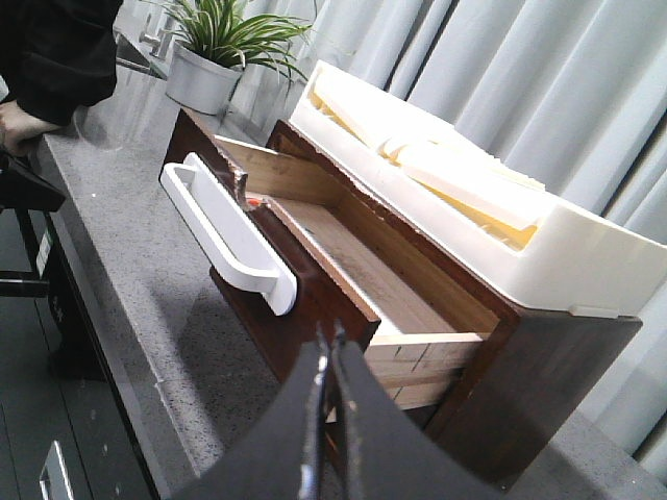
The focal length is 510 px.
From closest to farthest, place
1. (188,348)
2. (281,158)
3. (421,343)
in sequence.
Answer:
(421,343)
(188,348)
(281,158)

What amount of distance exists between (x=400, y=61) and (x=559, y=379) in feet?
2.935

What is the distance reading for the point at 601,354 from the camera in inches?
18.94

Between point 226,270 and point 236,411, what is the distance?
0.583 feet

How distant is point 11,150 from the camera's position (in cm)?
77.7

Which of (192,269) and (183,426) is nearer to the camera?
(183,426)

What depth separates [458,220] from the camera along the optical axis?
1.263 ft

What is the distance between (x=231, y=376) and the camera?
1.576 ft

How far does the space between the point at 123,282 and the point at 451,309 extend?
13.23 inches

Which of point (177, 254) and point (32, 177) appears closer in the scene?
point (32, 177)

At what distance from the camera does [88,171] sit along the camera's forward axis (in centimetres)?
72.4

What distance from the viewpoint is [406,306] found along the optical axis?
47.9 centimetres

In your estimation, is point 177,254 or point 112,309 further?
point 177,254

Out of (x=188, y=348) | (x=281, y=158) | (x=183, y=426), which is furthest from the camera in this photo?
(x=281, y=158)

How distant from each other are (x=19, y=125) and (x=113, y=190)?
0.620ft

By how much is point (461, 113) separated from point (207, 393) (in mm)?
855

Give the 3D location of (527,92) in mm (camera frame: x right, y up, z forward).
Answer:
(363, 281, 981)

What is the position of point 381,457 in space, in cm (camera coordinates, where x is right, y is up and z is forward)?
(0.6, -2.8, 6.6)

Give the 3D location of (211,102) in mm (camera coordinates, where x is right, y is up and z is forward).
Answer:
(-325, 350, 1315)

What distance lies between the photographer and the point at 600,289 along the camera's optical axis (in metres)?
0.408

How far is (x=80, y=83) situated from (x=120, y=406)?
518 millimetres

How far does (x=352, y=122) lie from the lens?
1.595ft

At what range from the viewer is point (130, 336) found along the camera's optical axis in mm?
480
